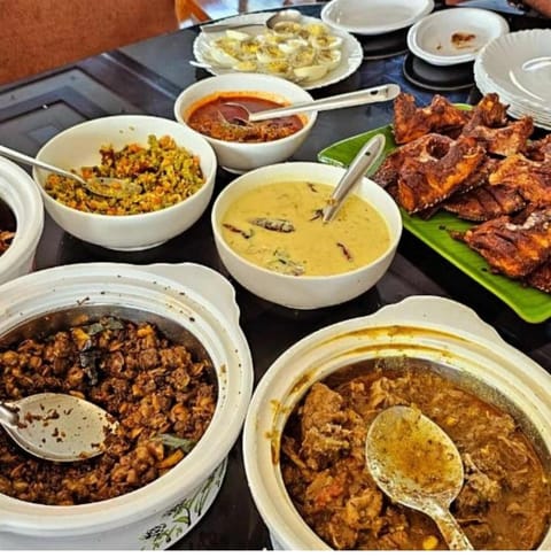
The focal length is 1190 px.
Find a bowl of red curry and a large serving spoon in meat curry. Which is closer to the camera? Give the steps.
Bowl of red curry: pixel (240, 134), depth ≈ 117.5 cm
Large serving spoon in meat curry: pixel (417, 466), depth ≈ 85.7 cm
Comparison: 85.7 < 117.5
Closer: large serving spoon in meat curry
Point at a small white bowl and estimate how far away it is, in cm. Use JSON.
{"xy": [305, 284], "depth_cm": 97.7}
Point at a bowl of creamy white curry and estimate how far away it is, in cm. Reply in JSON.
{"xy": [301, 236], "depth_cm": 104.2}
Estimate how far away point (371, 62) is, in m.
1.377
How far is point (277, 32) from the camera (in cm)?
137.2
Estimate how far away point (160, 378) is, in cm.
92.7
